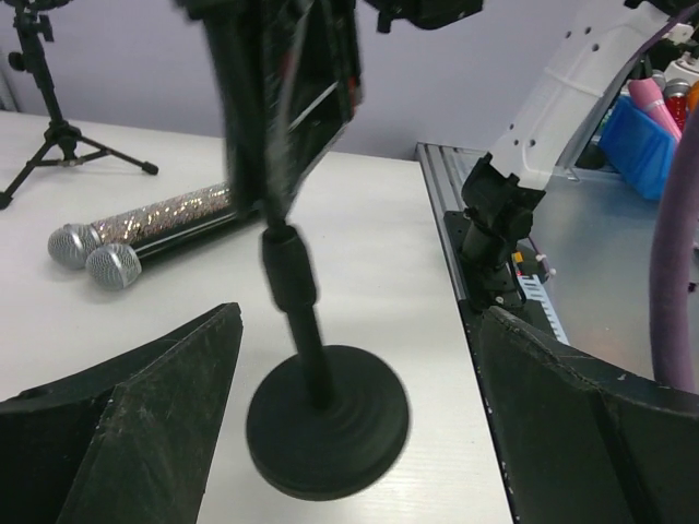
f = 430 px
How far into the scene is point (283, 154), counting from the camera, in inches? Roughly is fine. 7 inches
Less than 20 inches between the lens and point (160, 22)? no
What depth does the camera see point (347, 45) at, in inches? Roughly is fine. 8 inches
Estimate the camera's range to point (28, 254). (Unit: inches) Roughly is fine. 19 inches
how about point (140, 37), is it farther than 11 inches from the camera yes
